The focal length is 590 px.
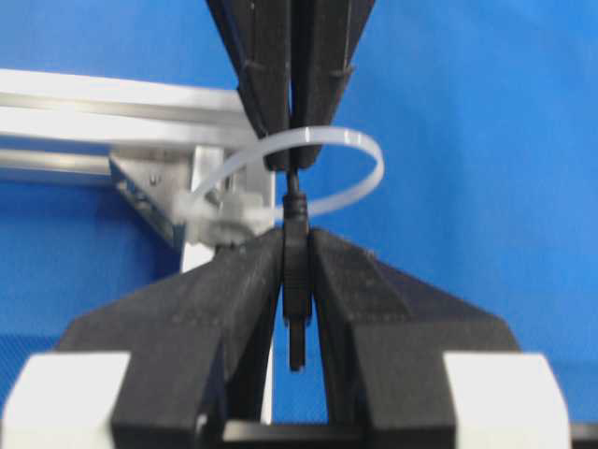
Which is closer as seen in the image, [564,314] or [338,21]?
[338,21]

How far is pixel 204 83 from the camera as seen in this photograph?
268 millimetres

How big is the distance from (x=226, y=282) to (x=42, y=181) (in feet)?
0.498

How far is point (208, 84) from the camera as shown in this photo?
268 mm

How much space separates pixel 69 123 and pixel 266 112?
8.6 centimetres

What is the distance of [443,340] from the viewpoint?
0.231ft

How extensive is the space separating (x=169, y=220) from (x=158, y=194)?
0.40 inches

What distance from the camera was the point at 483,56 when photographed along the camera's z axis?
1.019 feet

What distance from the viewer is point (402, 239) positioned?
0.785 feet

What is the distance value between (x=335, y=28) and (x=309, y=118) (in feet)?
0.081

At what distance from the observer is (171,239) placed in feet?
0.689

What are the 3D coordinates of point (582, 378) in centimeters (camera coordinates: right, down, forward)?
(10.8, 5.8, 21.7)

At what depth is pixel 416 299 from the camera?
0.086 metres

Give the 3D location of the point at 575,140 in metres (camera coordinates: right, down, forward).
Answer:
(0.139, -0.039, 0.287)

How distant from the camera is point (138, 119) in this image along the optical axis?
0.218 metres

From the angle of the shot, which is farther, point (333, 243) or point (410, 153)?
point (410, 153)

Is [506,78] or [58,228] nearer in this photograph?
[58,228]
